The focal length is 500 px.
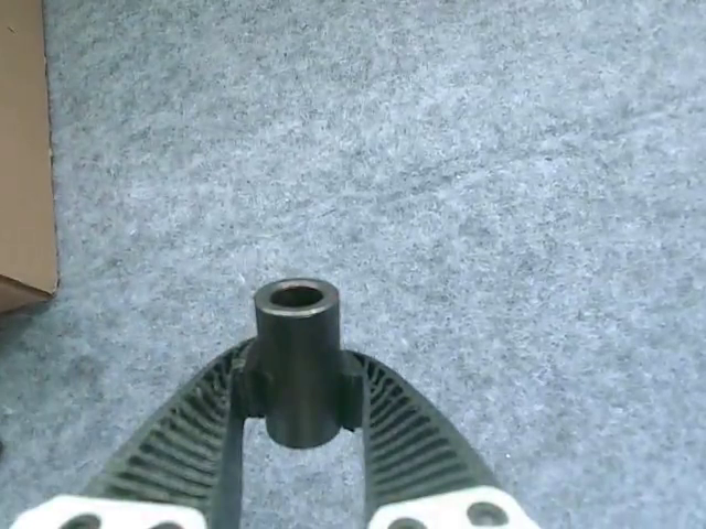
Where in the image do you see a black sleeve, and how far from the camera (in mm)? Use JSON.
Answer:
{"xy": [295, 330], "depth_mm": 103}

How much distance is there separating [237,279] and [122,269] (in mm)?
46

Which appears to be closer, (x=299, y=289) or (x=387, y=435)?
(x=387, y=435)

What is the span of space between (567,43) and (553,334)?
11.5cm

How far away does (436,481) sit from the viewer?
0.083 meters

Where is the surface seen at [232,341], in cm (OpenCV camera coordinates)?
(-4.0, 3.0, 17.7)

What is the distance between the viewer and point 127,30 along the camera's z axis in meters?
0.231

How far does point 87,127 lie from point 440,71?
0.151 m

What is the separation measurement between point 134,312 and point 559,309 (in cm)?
15.0

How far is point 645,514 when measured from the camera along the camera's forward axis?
0.472ft

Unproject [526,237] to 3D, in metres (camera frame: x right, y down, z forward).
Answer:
(0.063, -0.006, 0.175)

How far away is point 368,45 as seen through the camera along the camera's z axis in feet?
0.689

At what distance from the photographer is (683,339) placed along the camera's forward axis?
0.515 feet

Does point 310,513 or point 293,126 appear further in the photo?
point 293,126

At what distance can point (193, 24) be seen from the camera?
0.743ft

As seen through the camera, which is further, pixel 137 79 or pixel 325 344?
pixel 137 79

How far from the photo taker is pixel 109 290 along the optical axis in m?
0.190

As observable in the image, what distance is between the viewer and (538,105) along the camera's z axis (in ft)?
0.626
